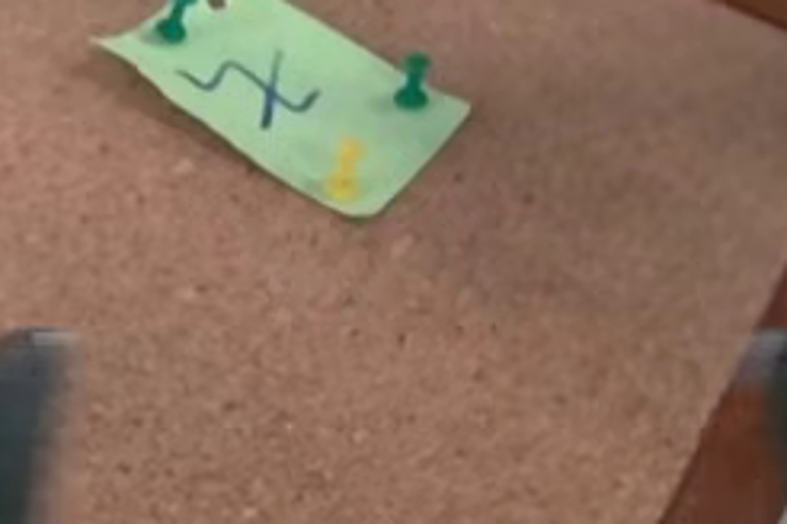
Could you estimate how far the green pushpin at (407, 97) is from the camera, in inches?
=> Around 11.6 inches.
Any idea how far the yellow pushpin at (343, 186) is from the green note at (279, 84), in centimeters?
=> About 3.7 centimeters.
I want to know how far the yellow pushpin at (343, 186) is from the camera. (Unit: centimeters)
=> It's about 27.3 centimeters away.
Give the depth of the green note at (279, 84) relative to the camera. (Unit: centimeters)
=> Its depth is about 29.5 centimeters.
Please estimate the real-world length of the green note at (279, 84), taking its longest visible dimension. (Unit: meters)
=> It measures roughly 0.073 meters.
